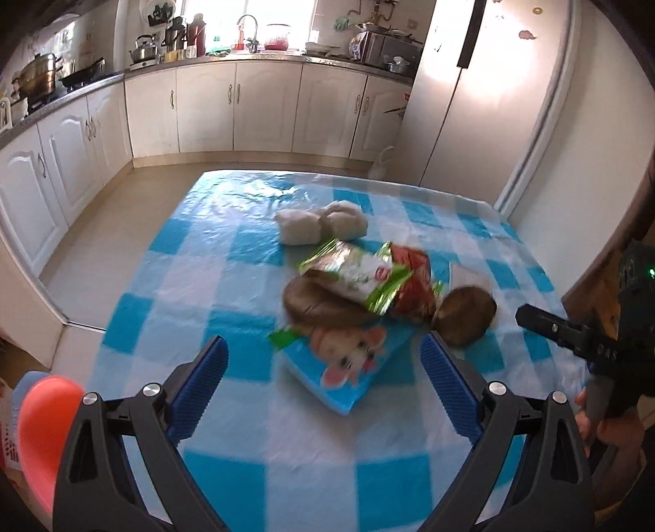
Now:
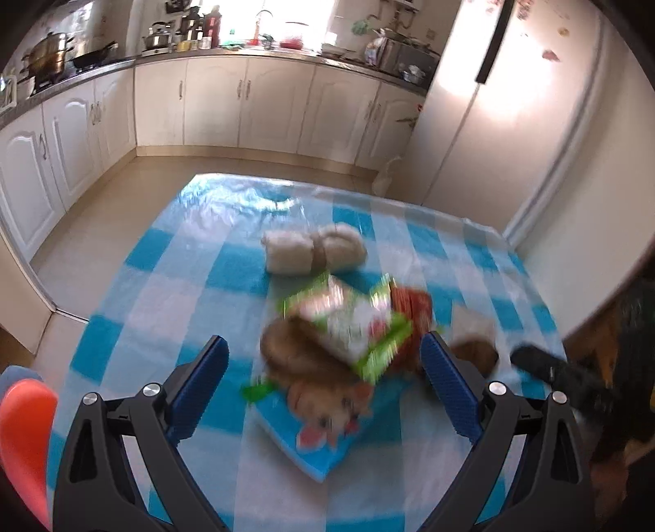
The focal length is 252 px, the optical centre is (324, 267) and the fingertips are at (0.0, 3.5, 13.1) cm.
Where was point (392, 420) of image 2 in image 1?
[405, 364]
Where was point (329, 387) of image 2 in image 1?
[346, 333]
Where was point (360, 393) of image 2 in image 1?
[375, 338]
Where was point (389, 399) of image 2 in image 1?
[401, 342]
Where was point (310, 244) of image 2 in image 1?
[317, 217]
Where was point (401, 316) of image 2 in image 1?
[402, 266]
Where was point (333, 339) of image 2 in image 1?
[345, 284]
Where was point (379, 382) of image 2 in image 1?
[390, 326]
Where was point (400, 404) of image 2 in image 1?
[411, 348]
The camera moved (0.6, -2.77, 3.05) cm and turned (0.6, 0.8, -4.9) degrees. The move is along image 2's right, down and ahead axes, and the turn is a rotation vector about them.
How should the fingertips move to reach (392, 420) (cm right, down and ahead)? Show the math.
Same point in image 1: (405, 364)
Lens distortion: too large to triangulate
Depth ≈ 15.5 cm
Right of the camera ≈ 5.0 cm
Down from the camera ≈ 11.3 cm
Offset = (right, down, depth) - fingertips = (5.0, 11.3, 15.5) - (0.0, 3.5, 13.1) = (5.0, 7.8, 2.4) cm
Would the fingertips close on that exact spot? no
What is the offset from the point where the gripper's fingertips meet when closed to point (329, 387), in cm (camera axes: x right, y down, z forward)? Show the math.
Same point in image 1: (346, 333)
Lens distortion: too large to triangulate
Depth ≈ 15.1 cm
Right of the camera ≈ 0.3 cm
Down from the camera ≈ 7.9 cm
Offset = (right, down, depth) - fingertips = (0.3, 7.9, 15.1) - (0.0, 3.5, 13.1) = (0.3, 4.4, 2.0) cm
Would the fingertips close on that exact spot? no
